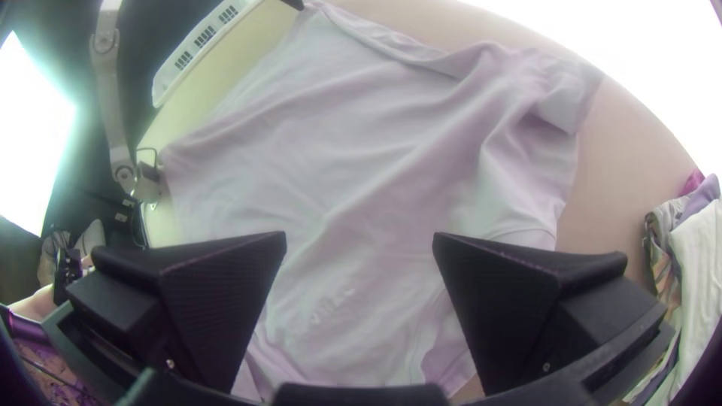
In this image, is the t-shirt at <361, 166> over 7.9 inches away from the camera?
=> yep
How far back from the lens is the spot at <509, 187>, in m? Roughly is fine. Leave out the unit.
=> 0.21
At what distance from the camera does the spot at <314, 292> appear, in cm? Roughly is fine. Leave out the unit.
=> 25
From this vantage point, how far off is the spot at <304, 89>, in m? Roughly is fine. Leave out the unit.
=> 0.38
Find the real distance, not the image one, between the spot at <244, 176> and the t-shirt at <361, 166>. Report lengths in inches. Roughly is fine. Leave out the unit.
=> 7
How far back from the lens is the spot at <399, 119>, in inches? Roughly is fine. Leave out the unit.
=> 12
